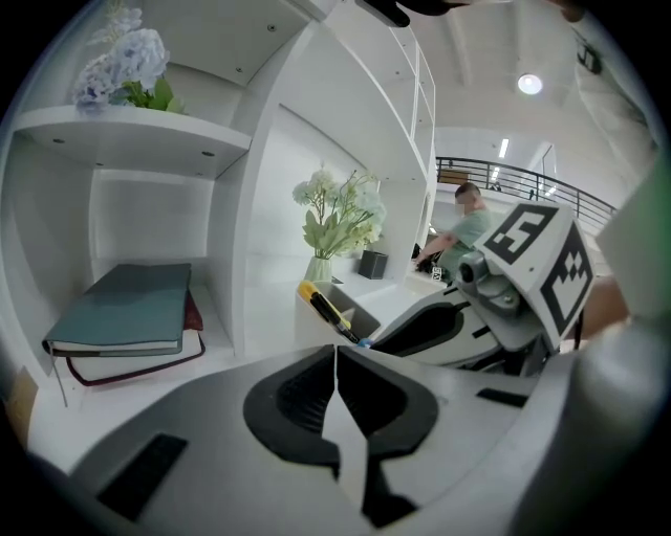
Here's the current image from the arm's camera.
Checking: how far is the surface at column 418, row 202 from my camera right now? Depth: 25.2 in.
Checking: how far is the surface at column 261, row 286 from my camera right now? Depth: 16.4 in.
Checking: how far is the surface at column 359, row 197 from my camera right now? Depth: 9.0 in.
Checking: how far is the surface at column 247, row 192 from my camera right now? Depth: 5.4 in.
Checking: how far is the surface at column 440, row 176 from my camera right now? Depth: 133.8 in.
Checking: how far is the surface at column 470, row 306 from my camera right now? Depth: 4.2 in.
